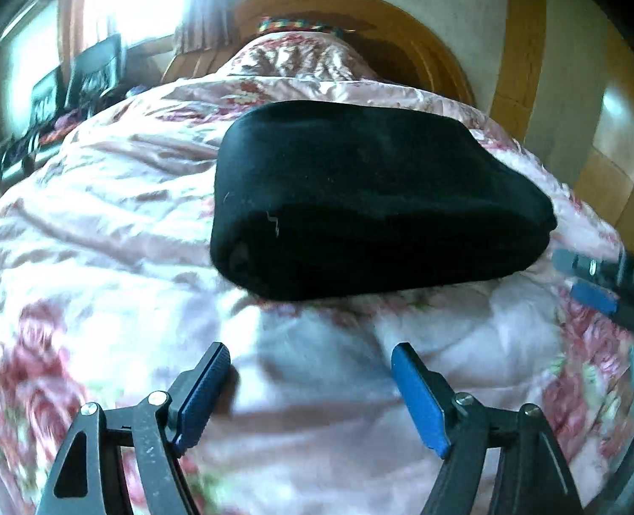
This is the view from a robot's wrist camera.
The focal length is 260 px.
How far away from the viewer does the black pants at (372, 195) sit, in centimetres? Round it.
15 cm
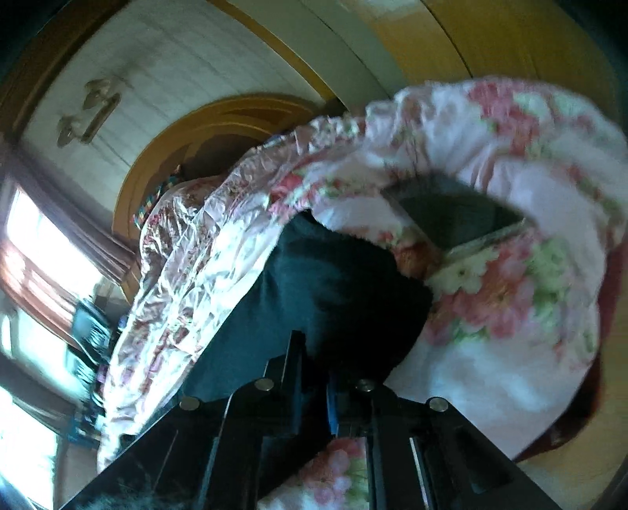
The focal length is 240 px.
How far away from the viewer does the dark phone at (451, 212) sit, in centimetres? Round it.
16 cm
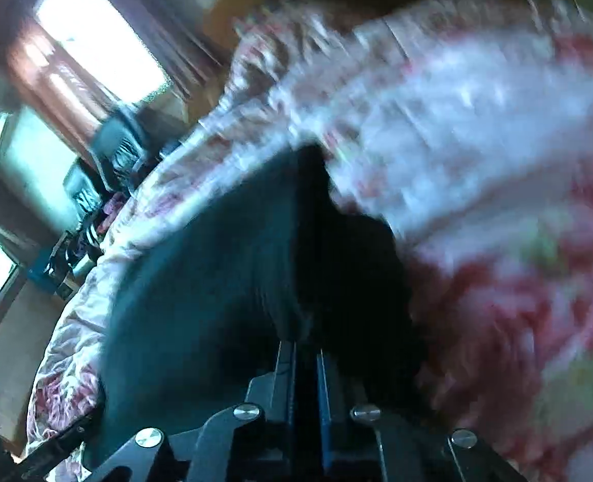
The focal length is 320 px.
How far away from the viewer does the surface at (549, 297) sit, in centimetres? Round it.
11 cm
